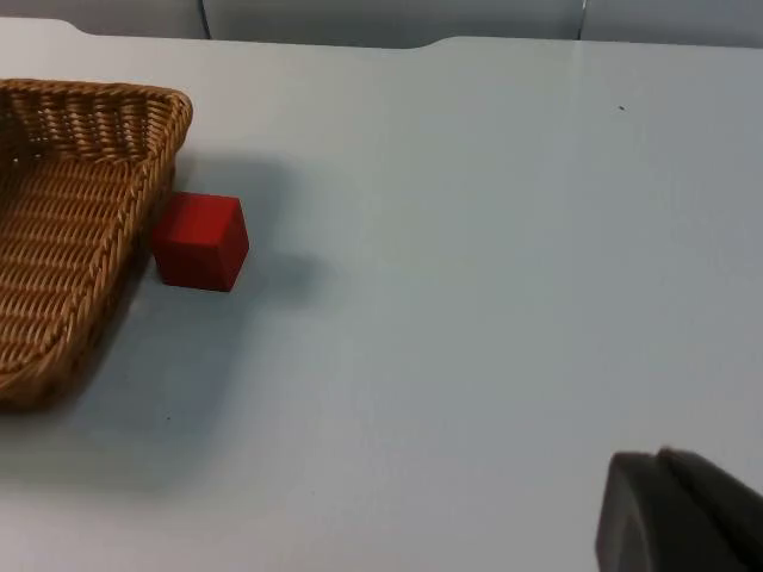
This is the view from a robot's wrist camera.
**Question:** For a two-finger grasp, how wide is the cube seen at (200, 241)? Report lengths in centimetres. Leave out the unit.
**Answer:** 7.2

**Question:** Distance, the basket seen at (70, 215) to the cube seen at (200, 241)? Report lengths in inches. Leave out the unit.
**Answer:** 5.8

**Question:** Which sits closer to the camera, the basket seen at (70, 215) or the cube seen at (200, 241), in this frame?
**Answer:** cube

